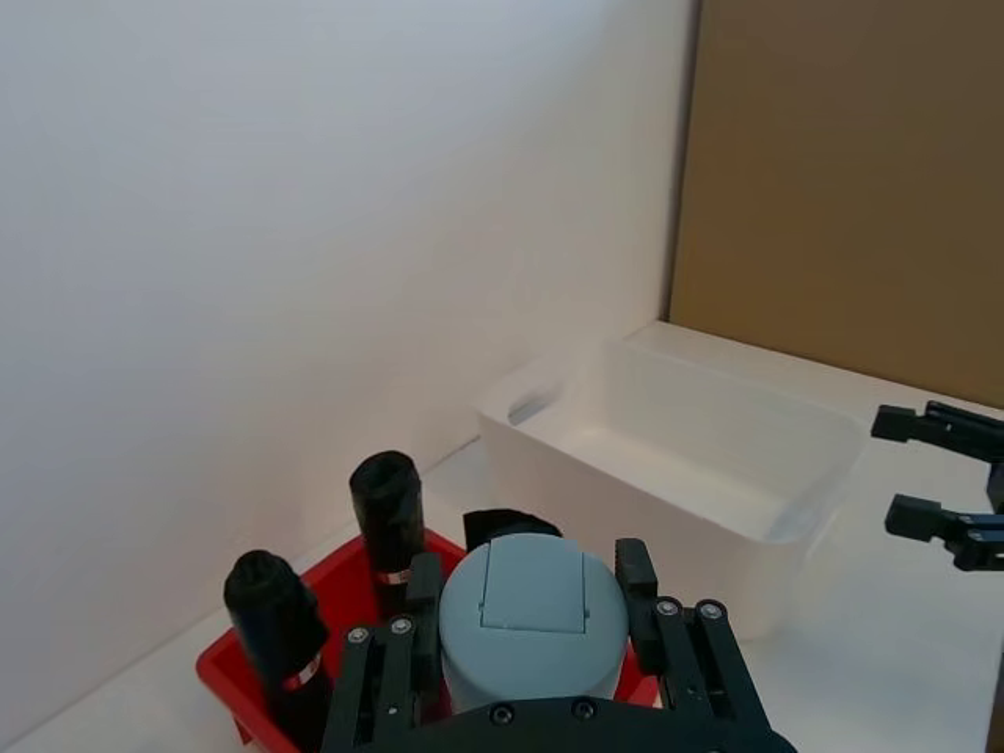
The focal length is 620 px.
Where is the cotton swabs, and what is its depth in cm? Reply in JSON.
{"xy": [529, 620], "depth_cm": 15.9}
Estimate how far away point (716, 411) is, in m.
0.596
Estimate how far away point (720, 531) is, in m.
0.407
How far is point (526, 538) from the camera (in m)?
0.175
